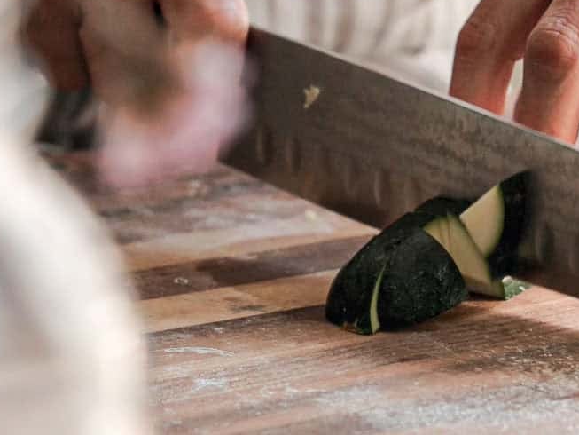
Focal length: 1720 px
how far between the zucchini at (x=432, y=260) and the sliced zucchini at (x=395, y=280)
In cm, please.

1.2 cm

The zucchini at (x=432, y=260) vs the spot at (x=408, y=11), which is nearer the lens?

The zucchini at (x=432, y=260)

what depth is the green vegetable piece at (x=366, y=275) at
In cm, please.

44.4 cm

